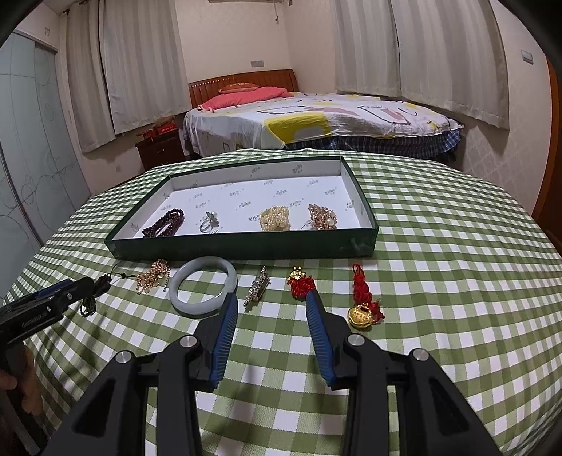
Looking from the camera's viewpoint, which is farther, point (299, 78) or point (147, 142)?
point (299, 78)

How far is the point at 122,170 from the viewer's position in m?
2.07

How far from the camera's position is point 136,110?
5.841 ft

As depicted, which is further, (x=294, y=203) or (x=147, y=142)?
(x=147, y=142)

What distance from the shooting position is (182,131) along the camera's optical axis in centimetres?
218.4

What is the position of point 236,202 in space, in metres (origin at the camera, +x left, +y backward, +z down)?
(0.066, -0.331, -0.039)

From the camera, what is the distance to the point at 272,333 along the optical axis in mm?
156

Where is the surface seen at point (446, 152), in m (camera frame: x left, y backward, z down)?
(-1.082, -1.100, -0.511)

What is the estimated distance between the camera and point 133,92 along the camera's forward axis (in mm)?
1655

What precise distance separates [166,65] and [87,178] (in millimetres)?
1583

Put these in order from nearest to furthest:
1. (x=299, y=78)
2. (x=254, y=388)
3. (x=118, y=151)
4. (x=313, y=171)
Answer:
1. (x=254, y=388)
2. (x=313, y=171)
3. (x=118, y=151)
4. (x=299, y=78)

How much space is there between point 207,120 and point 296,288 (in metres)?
1.37

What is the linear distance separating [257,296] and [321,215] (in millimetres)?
121

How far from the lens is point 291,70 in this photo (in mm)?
2457

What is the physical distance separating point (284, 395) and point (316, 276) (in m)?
0.11

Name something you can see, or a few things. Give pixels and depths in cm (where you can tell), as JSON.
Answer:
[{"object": "pale jade bangle", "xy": [203, 286]}, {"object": "green checked cloth", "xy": [442, 267], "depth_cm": 18.4}, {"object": "silver brooch", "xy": [258, 286], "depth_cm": 18.4}, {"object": "dark green tray", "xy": [241, 249], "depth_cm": 21.6}, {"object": "bed", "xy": [314, 122], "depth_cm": 64.2}, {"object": "nightstand", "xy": [161, 147], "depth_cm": 191.2}]

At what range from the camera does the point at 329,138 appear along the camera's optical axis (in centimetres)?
68.2

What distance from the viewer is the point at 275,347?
146 millimetres
